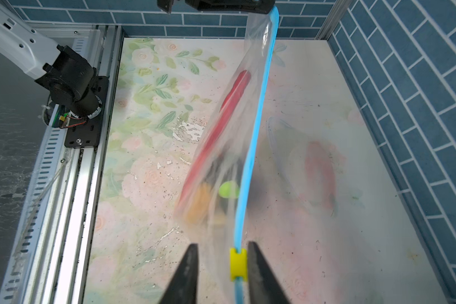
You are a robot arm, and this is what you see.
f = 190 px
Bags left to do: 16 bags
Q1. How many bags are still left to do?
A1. There are 16 bags left to do.

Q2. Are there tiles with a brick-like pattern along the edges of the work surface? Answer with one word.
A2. Yes

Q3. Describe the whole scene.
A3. A clear plastic bag with a blue strip along its edge hangs over a pale surface with a faded floral pattern, and blurry red, orange and green items show through it. Dark gripper fingers are near a yellow piece on the strip at the bottom, while another dark gripper is at the top. Blue brick-style tiles line the back and right, and part of a white and black robot arm is mounted on a metal rail at the left.

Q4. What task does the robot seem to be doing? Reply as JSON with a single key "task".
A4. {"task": "handling the zip closure of a clear bag with items inside"}

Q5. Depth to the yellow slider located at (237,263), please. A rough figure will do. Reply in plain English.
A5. The camera is separated from the yellow slider located at (237,263) by 8 cm.

